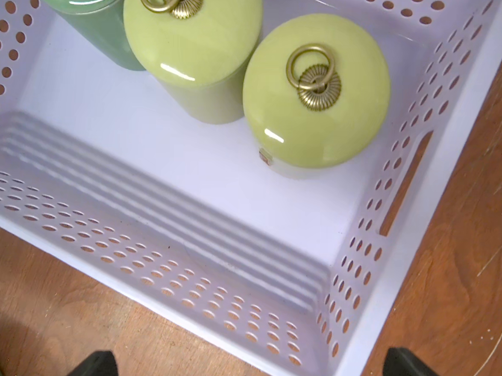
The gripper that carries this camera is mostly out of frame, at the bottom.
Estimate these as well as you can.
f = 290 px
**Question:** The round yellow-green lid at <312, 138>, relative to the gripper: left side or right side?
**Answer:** Confirmed: right.

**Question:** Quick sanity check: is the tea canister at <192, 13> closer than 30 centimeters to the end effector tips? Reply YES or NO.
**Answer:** YES.

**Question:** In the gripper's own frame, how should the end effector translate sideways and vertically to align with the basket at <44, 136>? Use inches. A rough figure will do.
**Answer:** It's 7 inches left and 1 inch up in the gripper's frame.

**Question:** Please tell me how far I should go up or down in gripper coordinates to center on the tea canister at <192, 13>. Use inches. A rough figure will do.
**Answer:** Go 4 inches up.

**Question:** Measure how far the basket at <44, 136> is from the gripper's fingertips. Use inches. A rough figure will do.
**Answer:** The basket at <44, 136> is 10 inches away.

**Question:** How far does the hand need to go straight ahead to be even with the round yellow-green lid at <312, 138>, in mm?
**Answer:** Still 90 millimeters.

